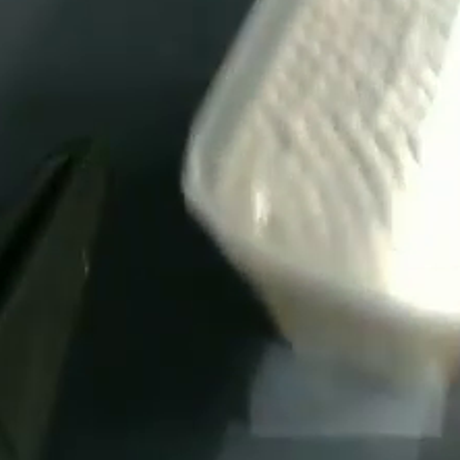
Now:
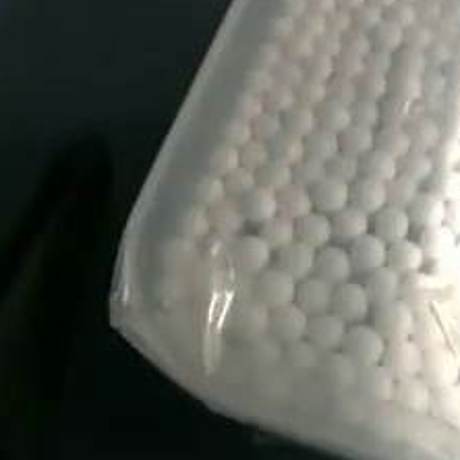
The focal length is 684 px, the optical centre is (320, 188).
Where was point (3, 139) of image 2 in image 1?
[63, 101]
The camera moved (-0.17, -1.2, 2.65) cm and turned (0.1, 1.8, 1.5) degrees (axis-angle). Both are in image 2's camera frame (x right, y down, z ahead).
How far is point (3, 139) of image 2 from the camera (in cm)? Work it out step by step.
Match in image 1: (63, 101)
Lens distortion: small
Corrected for the turn = (63, 101) rotated by (-0.1, -1.8, -1.5) degrees = (36, 108)
Shift in x = 36 - 3 = 33 px
Pixels from centre = 36 - 320 = -284 px
Depth = (focal length · move right - pixels from centre · move ahead) / shift = (684 · (-0.17) - (-284) · 2.65) / 33 = (-116.28 - (-752.6)) / 33 = 636.32 / 33 = 19.3 cm
